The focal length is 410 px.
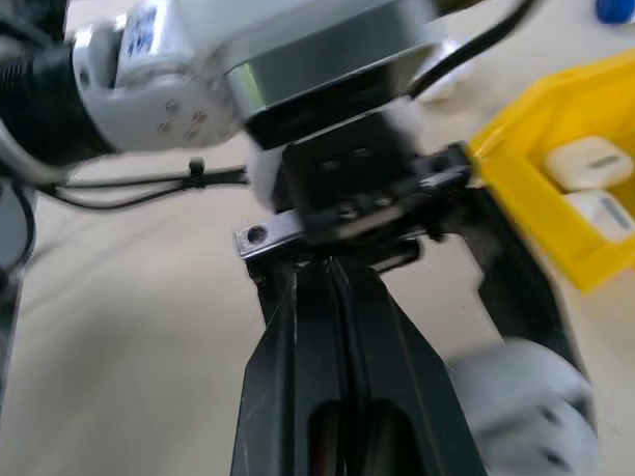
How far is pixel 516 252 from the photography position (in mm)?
123

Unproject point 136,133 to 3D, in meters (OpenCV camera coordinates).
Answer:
(-0.077, -0.045, 0.173)

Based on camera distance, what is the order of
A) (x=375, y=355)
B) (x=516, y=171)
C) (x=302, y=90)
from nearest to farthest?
1. (x=375, y=355)
2. (x=302, y=90)
3. (x=516, y=171)

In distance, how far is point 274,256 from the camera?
0.13m

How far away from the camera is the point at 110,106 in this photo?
163 millimetres

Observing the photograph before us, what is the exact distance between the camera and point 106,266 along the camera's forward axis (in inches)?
10.90

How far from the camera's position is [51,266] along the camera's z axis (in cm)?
27.7

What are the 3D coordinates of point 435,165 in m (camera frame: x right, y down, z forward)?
(0.035, -0.022, 0.124)

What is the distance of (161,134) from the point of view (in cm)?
17.3

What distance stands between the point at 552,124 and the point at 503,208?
8.05 inches

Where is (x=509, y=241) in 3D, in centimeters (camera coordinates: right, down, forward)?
(5.8, 0.1, 12.4)

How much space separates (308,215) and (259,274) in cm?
2.8

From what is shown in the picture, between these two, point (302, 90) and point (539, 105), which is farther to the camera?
point (539, 105)

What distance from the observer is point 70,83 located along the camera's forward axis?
16.1 centimetres

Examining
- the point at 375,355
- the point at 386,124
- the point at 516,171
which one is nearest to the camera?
the point at 375,355

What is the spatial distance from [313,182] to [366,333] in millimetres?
68

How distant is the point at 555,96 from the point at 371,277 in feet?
0.85

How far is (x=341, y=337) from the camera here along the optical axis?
6.9 centimetres

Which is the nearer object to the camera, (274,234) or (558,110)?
(274,234)

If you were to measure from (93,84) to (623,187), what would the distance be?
1.066ft

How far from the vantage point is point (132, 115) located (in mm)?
165

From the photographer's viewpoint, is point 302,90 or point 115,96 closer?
point 302,90

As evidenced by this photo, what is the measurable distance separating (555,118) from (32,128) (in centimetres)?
31.0
